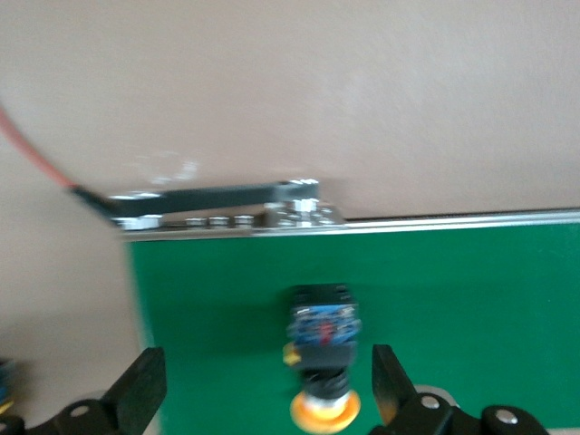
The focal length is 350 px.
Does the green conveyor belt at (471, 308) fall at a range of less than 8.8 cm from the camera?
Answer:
No
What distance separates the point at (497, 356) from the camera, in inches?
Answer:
8.9 in
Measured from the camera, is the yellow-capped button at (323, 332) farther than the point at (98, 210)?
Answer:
No
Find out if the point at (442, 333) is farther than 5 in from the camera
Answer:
Yes
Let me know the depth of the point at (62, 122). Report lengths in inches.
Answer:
9.9 in
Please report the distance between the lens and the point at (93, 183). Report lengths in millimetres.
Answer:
263 mm
